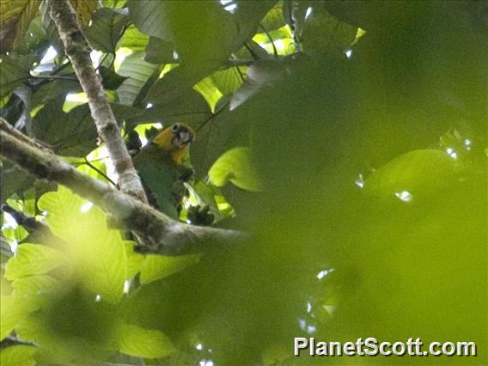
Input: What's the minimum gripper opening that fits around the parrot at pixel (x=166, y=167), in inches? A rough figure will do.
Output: about 4 in
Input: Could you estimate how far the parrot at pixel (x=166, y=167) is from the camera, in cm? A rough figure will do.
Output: about 164 cm
